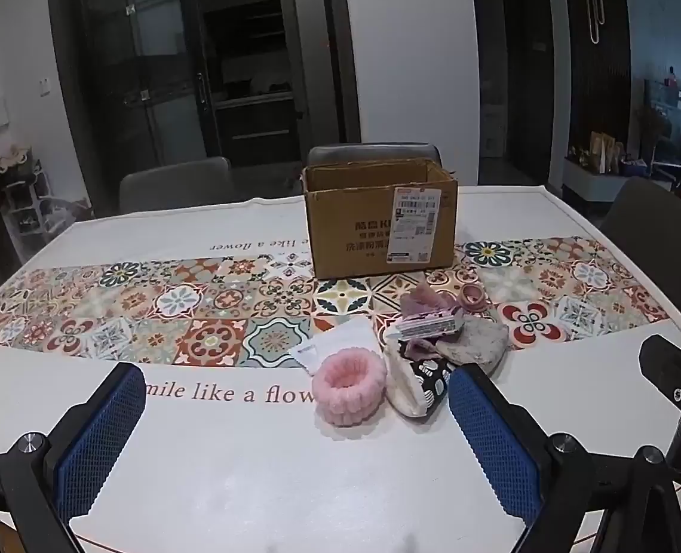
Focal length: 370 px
Check: the spot at pixel 476,500 nearer than 0.5 m to camera?
Answer: yep
Check: the spot at pixel 281,144 nearer than 2 m to camera?
Answer: nope
Check: the spot at pixel 327,386 nearer than 0.2 m to camera?
Answer: nope
Check: the spot at pixel 61,143 nearer than 2.4 m to camera?
Answer: yep
